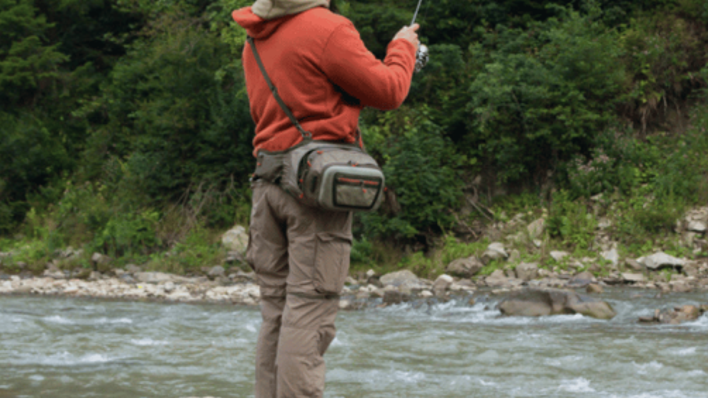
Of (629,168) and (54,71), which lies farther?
(54,71)

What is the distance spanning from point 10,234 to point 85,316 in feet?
30.3

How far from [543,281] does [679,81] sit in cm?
526

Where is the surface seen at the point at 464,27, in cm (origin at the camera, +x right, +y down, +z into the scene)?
(208, -321, 1818)

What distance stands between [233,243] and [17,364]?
27.4ft

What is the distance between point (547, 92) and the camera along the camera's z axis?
15664mm

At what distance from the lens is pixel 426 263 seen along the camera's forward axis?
1506 cm

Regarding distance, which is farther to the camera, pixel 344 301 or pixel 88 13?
pixel 88 13

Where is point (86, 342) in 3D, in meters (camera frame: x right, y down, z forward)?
(-2.52, 1.35, 9.64)

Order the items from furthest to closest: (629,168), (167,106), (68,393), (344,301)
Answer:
(167,106) → (629,168) → (344,301) → (68,393)

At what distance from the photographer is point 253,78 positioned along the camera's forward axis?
11.5 ft

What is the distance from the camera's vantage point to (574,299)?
1114 centimetres

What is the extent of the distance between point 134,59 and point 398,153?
285 inches

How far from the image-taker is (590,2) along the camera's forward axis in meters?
16.8

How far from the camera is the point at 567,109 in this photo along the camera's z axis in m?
15.5

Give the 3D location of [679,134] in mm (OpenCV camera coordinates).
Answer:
(5514, -1082, 16344)

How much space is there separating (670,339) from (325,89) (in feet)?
21.8

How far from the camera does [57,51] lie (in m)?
21.4

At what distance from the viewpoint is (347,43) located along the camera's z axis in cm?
319

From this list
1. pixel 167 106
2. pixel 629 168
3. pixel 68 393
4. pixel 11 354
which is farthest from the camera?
pixel 167 106

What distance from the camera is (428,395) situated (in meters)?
6.82

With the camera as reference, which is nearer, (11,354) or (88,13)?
(11,354)

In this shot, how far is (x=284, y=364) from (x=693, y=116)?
14.3 meters
